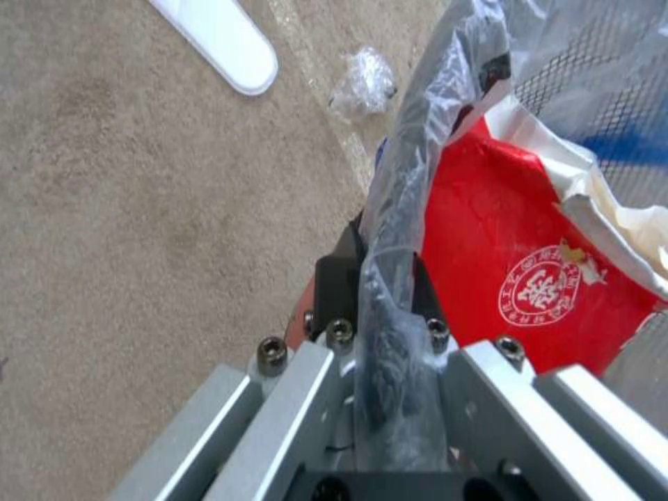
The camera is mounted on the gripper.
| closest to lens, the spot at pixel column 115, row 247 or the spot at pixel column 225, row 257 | spot at pixel column 115, row 247 |
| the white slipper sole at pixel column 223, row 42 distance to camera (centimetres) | 44.5 |
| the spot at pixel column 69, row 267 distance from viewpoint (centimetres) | 32.3 |
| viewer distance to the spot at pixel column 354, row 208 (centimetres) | 51.6 |
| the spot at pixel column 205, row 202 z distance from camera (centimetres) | 40.1 |
